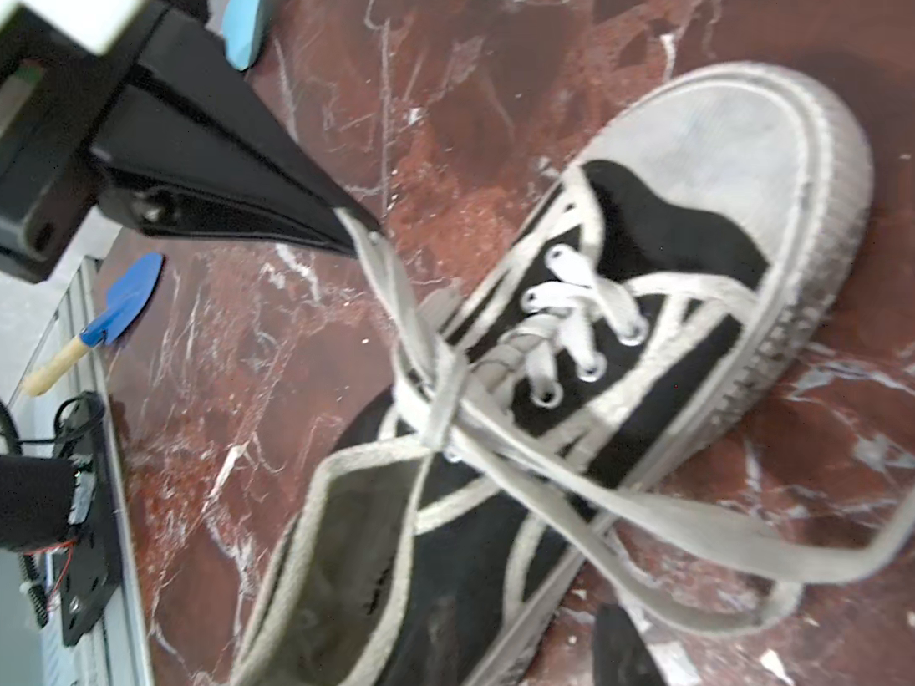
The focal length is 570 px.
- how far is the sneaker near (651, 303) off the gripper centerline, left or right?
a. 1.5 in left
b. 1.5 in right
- b
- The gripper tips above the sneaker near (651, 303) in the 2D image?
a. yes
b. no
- b
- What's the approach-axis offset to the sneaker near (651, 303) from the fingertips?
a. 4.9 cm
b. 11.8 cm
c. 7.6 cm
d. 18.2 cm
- c
